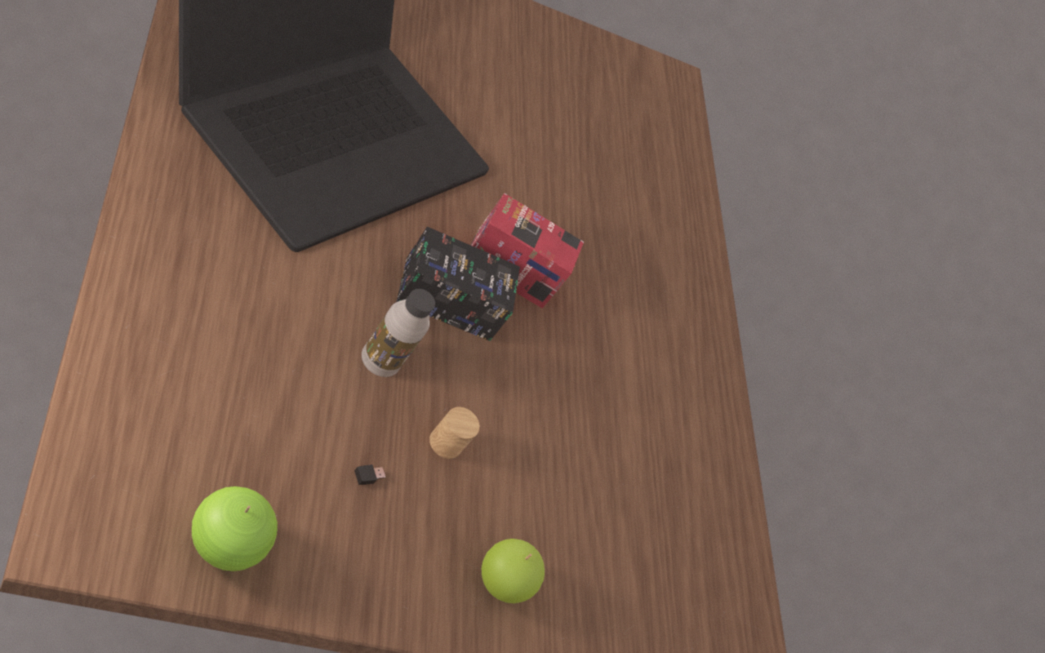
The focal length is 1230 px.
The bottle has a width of 0.05 m.
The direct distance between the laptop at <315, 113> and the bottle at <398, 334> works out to 0.39 m.
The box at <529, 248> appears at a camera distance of 1.52 m.
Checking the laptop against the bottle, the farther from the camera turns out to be the laptop.
